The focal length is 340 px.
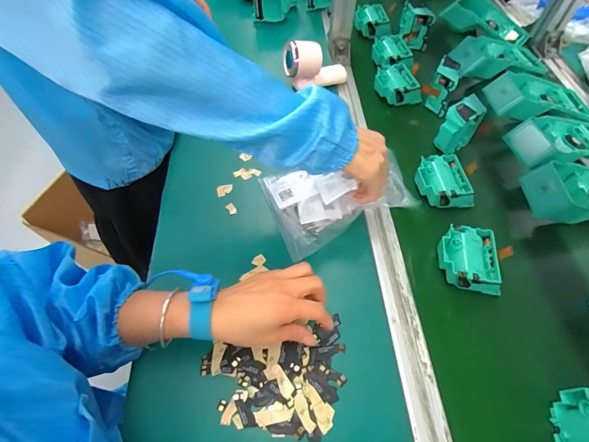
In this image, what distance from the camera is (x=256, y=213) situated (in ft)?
1.706

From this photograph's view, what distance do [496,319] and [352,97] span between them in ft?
1.496

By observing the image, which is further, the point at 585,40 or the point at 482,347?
the point at 585,40

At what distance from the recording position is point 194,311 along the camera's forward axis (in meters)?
0.322

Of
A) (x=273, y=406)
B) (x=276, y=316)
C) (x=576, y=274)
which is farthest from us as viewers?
(x=576, y=274)

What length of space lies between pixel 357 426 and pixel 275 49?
2.500ft

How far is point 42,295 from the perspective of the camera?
30.3cm

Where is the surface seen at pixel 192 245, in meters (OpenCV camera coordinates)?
(-0.155, 0.037, 0.509)

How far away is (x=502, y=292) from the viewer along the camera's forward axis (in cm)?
43.1

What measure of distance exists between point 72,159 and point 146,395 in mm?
356

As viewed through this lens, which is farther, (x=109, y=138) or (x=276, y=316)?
(x=109, y=138)

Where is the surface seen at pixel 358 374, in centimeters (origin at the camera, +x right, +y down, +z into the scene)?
(7.2, 17.0, 37.3)

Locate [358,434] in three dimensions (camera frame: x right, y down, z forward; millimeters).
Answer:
(65, 218, 343)

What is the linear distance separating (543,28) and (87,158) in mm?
913

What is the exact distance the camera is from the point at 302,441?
1.115 feet

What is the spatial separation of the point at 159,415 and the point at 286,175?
34.3 cm

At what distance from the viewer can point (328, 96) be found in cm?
33.8

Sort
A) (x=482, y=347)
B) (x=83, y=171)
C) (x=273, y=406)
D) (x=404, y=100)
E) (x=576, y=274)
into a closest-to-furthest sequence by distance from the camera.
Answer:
(x=273, y=406), (x=482, y=347), (x=576, y=274), (x=83, y=171), (x=404, y=100)

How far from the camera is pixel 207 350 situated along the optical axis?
0.387 metres

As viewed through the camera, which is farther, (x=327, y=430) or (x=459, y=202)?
(x=459, y=202)

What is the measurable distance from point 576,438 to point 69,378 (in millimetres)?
459

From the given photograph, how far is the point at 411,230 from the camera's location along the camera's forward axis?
47.8 cm

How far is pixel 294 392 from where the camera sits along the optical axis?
36.2 centimetres
